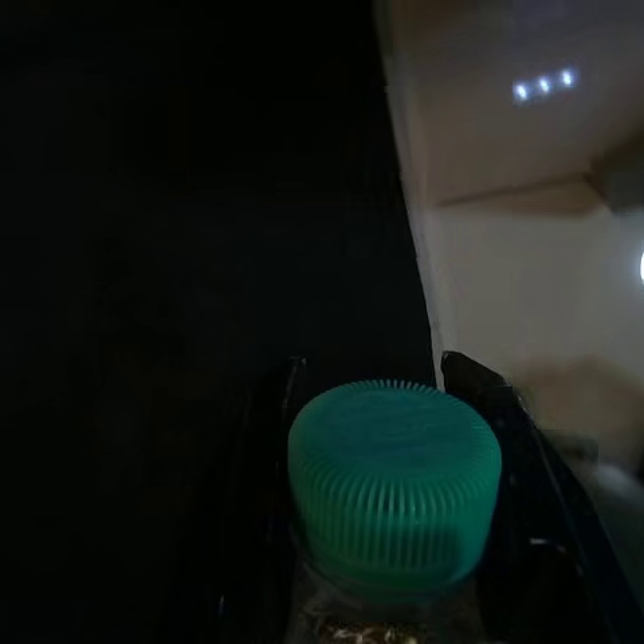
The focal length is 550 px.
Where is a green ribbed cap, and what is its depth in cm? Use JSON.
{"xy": [396, 466], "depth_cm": 6.5}
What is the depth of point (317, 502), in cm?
6.5
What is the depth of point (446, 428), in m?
0.07
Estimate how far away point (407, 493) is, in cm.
6.2
